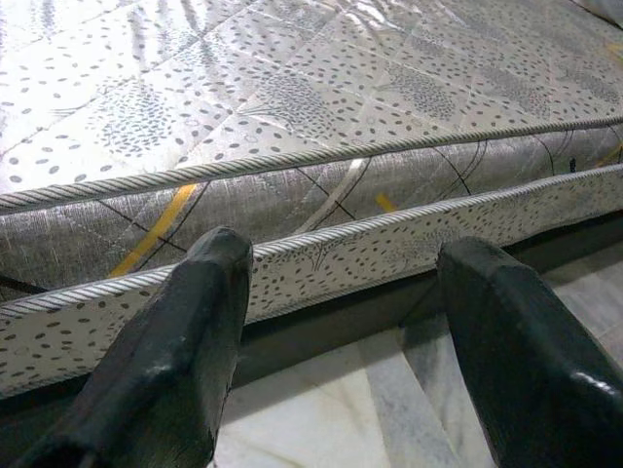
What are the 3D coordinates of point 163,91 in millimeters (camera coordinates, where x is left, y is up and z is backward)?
(133, 123, -350)

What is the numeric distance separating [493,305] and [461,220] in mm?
413

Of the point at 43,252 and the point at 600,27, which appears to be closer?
the point at 43,252

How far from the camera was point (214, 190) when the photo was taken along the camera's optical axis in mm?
295

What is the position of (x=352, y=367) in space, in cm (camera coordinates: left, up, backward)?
(-6.9, -23.3, -67.2)

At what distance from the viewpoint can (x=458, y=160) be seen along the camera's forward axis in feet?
1.299

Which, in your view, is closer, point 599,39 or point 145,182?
point 145,182

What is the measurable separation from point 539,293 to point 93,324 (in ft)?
1.089

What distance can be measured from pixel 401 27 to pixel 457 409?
0.617 meters

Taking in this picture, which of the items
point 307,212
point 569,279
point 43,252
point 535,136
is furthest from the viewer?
point 569,279

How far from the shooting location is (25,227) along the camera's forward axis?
0.804ft

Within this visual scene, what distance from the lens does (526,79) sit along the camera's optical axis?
20.76 inches

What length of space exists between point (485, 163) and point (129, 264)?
13.89 inches

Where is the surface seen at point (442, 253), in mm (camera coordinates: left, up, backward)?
(-33, -6, -100)

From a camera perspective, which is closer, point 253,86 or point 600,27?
point 253,86

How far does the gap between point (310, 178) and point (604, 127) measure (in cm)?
42.0

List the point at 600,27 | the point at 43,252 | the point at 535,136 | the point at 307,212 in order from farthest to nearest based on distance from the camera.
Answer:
the point at 600,27
the point at 535,136
the point at 307,212
the point at 43,252

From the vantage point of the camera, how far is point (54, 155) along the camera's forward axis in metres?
0.276

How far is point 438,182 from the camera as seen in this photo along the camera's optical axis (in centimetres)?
39.6

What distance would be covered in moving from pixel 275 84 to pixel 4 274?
0.900 feet

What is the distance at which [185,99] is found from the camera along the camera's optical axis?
0.348 meters

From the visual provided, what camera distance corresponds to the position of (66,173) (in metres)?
0.268

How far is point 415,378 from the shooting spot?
27.17 inches
